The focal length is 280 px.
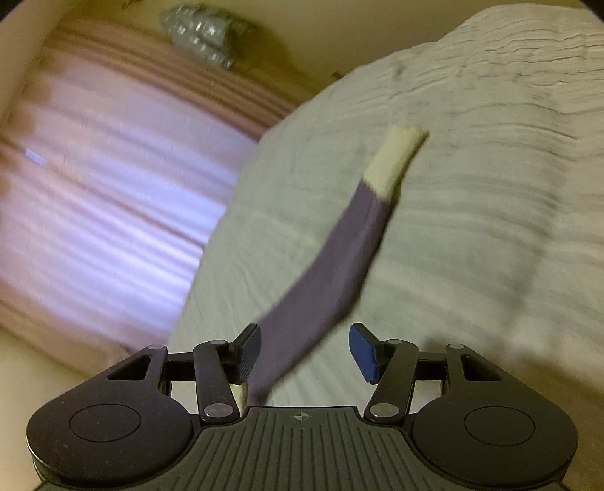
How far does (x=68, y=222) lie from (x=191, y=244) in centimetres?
84.5

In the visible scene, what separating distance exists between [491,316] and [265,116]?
1.646 meters

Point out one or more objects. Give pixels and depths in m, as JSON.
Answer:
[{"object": "outstretched sleeve", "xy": [332, 272], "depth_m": 0.311}]

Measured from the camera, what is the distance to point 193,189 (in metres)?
1.527

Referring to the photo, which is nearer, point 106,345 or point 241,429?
point 241,429

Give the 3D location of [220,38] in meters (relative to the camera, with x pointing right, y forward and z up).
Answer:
(-0.474, 1.187, 1.255)

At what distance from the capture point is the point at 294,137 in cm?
70.5

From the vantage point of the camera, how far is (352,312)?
259 millimetres

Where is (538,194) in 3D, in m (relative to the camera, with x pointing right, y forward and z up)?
(0.149, 0.128, 0.040)

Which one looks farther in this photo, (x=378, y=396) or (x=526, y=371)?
(x=526, y=371)

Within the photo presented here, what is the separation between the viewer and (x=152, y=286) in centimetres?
155.3

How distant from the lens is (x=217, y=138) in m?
1.503

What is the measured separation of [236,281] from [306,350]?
0.404 meters

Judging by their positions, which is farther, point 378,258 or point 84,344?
point 84,344

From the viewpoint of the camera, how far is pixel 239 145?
155.9 cm

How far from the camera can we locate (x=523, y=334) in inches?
4.46

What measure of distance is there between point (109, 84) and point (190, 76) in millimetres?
524

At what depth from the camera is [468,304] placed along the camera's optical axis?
15.5 centimetres
